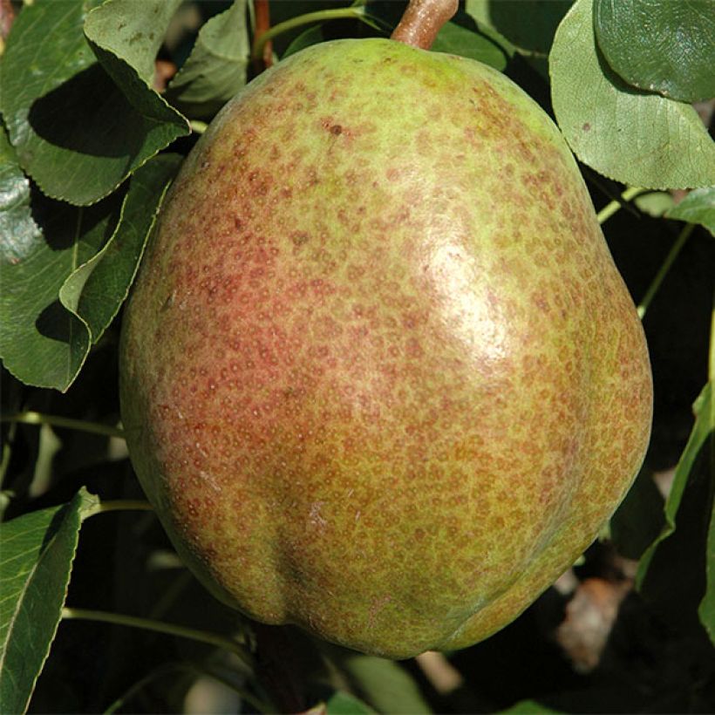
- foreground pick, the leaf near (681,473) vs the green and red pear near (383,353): The green and red pear
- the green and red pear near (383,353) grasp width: 7.8 centimeters
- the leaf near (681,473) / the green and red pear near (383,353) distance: 8.7 centimeters
